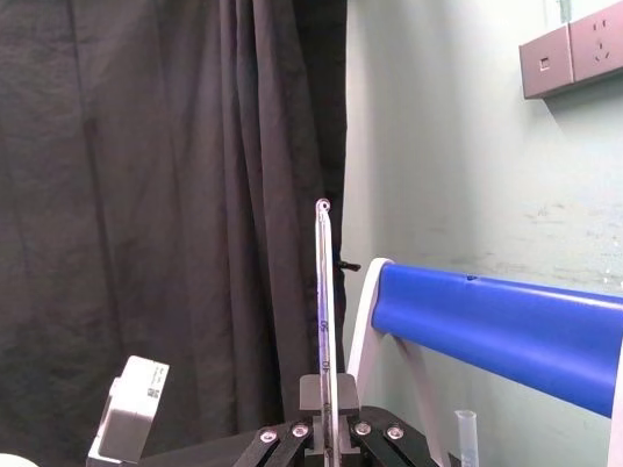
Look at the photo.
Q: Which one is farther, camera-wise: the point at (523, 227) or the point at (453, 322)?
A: The point at (523, 227)
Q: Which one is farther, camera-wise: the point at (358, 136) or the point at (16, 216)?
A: The point at (358, 136)
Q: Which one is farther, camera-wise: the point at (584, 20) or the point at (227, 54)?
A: The point at (227, 54)
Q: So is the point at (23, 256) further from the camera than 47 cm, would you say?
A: Yes
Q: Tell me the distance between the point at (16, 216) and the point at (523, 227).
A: 107.0 cm
